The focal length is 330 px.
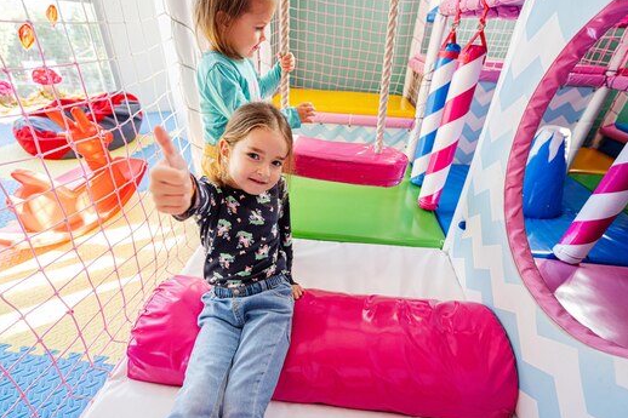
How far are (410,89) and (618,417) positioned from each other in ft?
8.03

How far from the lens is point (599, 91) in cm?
183

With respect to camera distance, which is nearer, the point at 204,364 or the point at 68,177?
the point at 204,364

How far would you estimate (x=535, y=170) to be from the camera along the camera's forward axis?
1.52 m

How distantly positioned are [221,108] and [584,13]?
0.90 m

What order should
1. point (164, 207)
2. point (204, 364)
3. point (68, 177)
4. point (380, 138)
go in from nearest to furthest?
point (164, 207) < point (204, 364) < point (380, 138) < point (68, 177)

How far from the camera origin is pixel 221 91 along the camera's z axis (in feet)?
3.01

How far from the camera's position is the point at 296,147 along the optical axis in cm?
117

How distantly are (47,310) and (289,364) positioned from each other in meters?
0.90

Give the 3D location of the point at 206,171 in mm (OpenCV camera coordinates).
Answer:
(-289, -101, 896)

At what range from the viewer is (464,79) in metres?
1.32

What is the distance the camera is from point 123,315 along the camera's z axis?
112 centimetres

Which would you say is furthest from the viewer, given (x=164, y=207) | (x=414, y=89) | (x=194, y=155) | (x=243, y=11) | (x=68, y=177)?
(x=414, y=89)

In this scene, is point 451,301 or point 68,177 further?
point 68,177

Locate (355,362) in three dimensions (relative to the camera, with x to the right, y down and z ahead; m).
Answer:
(0.10, 0.36, 0.78)

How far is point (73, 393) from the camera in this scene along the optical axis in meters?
0.89

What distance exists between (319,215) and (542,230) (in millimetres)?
986

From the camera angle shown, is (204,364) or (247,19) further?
(247,19)

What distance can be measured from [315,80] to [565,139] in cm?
189

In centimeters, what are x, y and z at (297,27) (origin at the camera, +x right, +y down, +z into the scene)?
(-13, -142, 258)

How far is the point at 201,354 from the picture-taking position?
0.71 meters

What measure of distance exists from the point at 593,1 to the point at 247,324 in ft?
3.43

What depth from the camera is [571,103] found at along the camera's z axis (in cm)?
204
